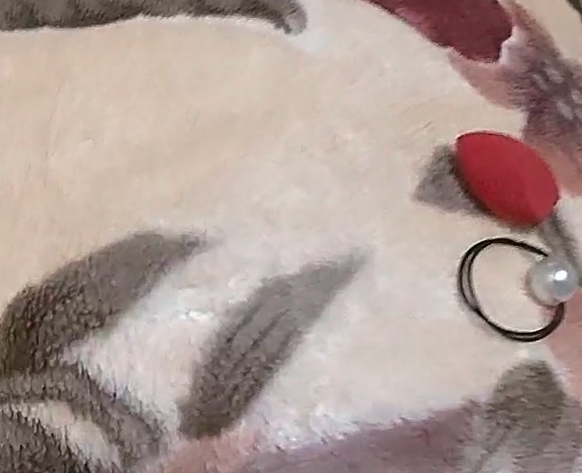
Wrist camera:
(1) Which is the more faraway one, the spot at (474, 118) or the spot at (58, 294)?
Solution: the spot at (474, 118)
(2) Using depth, how far is the spot at (483, 137) from the spot at (48, 175)?
Solution: 20.8 cm
(3) In three-dimensional space, how far apart are the spot at (58, 294) and the spot at (268, 68)?
Solution: 16.2 cm
(4) The spot at (48, 175) is how far from the camera?
Solution: 24.1 cm
(5) Along the viewing direction, how far away is the spot at (483, 137)?
Solution: 26.1 cm
(6) Pick the farther one: the spot at (507, 22) or the spot at (268, 68).
Solution: the spot at (507, 22)
